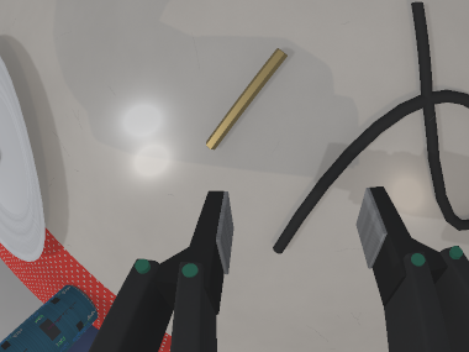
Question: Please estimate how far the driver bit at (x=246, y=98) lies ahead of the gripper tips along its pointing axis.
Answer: For the fingertips to be even with the driver bit at (x=246, y=98), the arm must advance 5.4 centimetres.

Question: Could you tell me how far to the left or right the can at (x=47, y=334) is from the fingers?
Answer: Laterally, the can at (x=47, y=334) lies away from the gripper tips by 22.1 centimetres left.

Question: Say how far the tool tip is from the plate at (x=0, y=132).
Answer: The straight-line distance between the gripper tips and the plate at (x=0, y=132) is 31.1 centimetres.

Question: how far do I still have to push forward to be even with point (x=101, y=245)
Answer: Along where the gripper points, the separation between its tips and point (x=101, y=245) is 4.3 centimetres.

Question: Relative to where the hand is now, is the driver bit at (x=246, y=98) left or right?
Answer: With the gripper as reference, the driver bit at (x=246, y=98) sits to the left.

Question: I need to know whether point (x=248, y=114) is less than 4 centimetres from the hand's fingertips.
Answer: no

